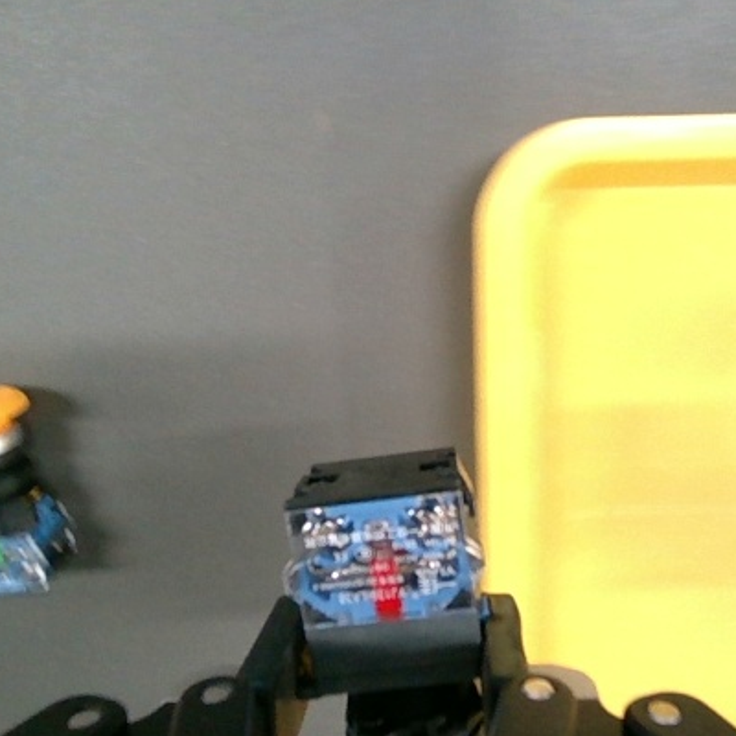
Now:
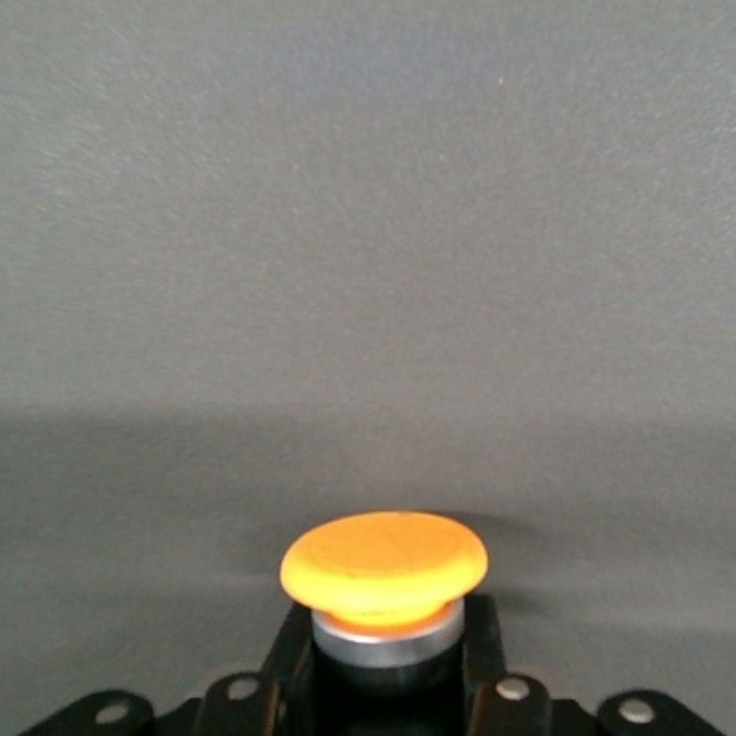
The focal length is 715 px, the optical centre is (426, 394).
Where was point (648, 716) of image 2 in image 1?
on the gripper
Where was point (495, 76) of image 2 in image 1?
out of view
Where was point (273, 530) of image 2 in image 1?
out of view
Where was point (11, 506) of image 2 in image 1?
out of view
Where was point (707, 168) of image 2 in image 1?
[55, 213]
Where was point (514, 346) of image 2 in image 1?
out of view
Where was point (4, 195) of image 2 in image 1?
out of view
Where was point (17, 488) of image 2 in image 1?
out of view
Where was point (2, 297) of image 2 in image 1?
out of view
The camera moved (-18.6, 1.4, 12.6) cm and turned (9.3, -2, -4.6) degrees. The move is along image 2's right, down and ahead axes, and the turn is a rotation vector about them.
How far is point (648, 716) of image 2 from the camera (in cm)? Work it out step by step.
In image 1: it moves with the camera, so can't triangulate
Depth by eye: about 10.7 cm
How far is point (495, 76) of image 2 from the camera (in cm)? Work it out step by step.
In image 1: out of view, so can't triangulate
Depth by eye: about 15.0 cm
